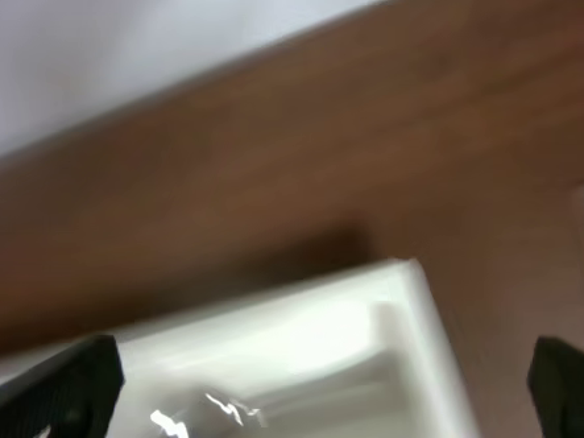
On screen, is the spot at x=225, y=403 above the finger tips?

no

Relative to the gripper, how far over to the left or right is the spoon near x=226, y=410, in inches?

3.0in to the left

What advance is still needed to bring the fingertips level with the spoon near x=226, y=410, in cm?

16.4cm

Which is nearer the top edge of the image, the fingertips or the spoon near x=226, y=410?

the fingertips

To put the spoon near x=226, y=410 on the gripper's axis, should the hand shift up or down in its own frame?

down

